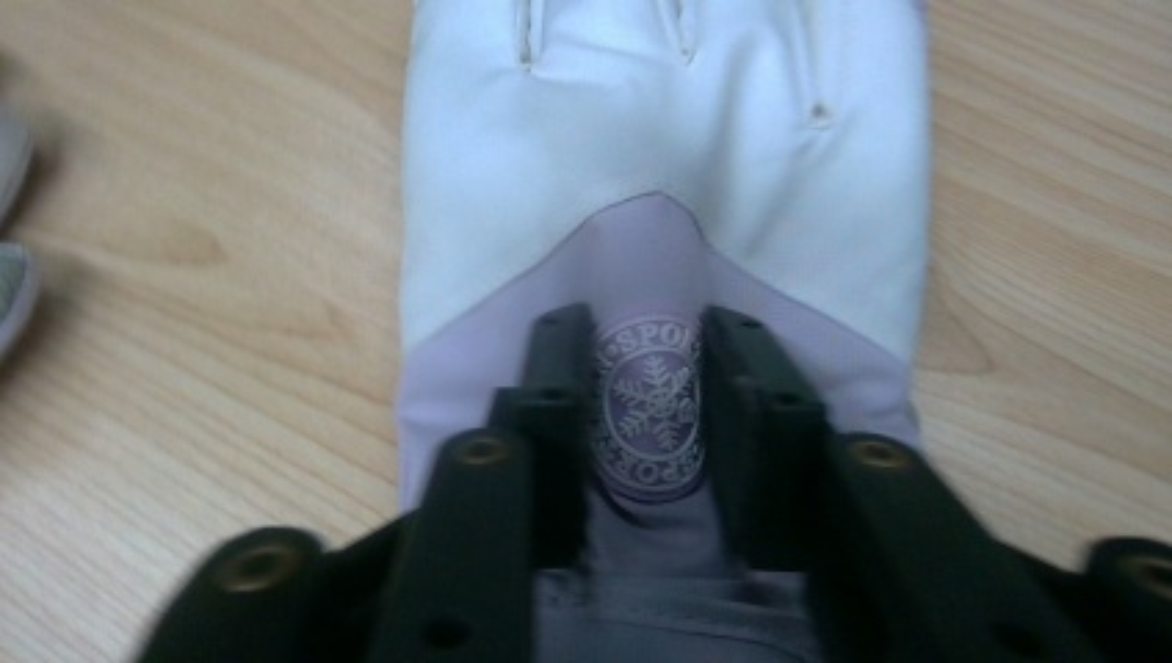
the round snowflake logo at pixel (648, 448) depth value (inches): 3.7
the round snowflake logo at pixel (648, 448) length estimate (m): 0.029
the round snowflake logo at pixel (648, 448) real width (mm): 16
